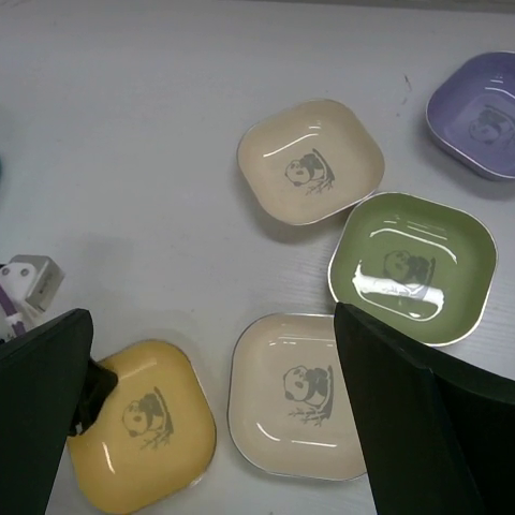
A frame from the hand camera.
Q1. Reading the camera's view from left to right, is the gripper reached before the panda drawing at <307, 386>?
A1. yes

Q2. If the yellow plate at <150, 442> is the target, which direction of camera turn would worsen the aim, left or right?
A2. right

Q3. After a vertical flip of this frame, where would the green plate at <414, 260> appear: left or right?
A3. right

